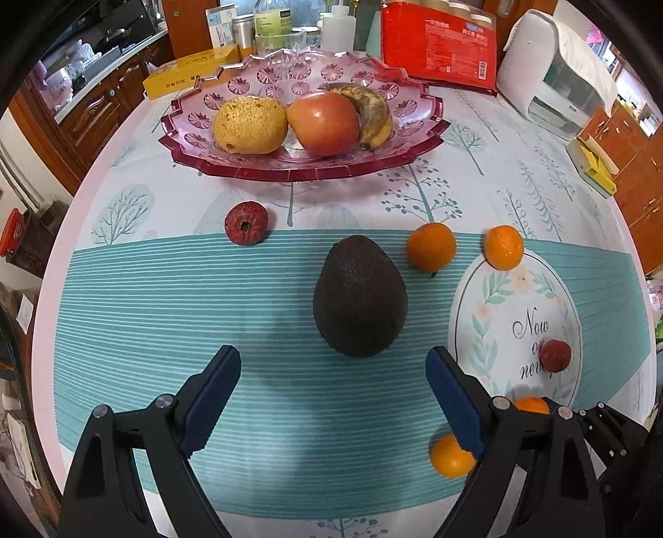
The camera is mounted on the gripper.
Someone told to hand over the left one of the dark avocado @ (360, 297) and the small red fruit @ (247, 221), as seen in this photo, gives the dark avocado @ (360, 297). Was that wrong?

yes

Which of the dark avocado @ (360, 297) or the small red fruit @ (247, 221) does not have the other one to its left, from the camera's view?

the small red fruit

